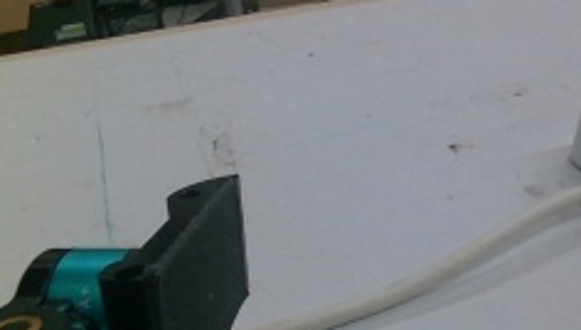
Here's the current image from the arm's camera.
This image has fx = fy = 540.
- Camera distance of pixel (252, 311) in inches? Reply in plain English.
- As far as I can tell, pixel (252, 311) is 7.8 inches from the camera.
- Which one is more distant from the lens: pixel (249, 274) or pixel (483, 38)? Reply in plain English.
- Given pixel (249, 274) and pixel (483, 38), the farther one from the lens is pixel (483, 38).
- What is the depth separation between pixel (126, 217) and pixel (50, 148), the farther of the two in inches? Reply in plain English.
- The distance from the camera to pixel (50, 148) minus the distance to pixel (126, 217) comes out to 2.4 inches.
